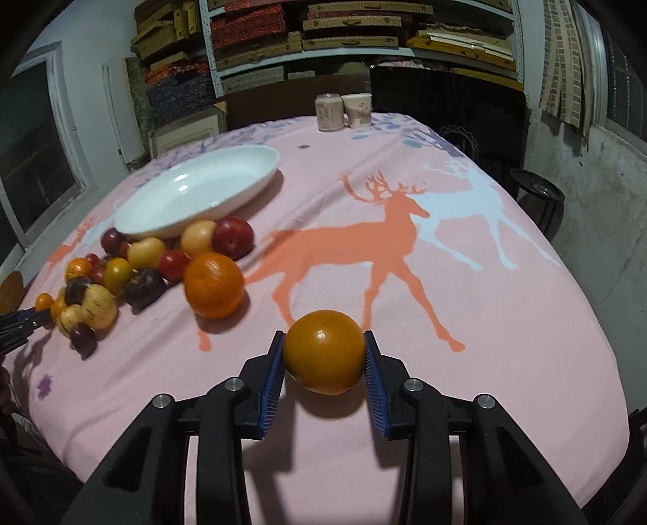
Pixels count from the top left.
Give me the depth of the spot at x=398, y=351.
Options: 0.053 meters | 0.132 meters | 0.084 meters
0.132 meters
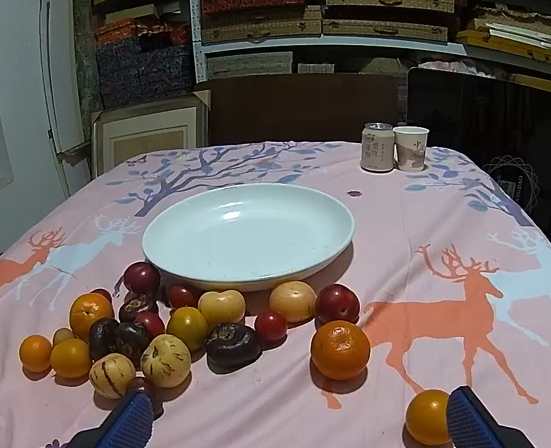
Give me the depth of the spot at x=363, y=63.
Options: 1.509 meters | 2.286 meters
1.509 meters
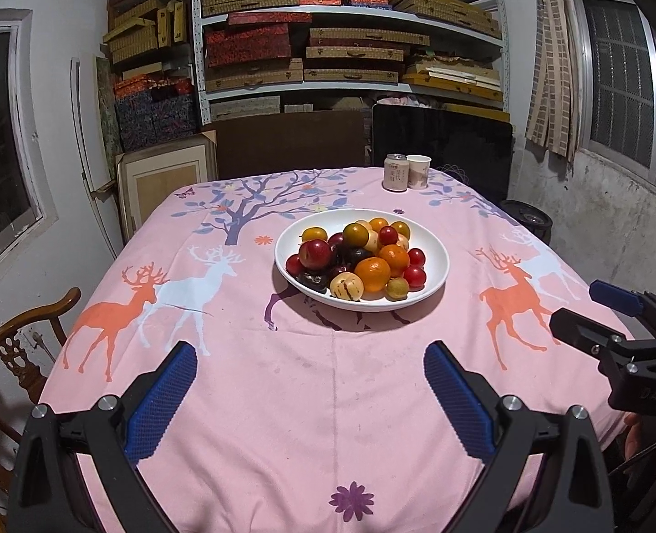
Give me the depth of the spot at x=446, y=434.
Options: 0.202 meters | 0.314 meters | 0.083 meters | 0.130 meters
0.202 meters
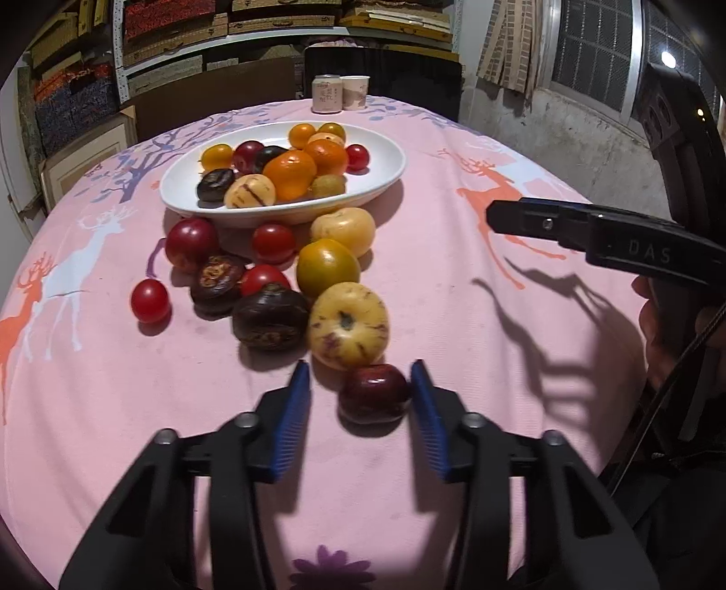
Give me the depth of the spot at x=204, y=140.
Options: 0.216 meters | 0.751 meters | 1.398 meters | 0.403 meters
0.403 meters
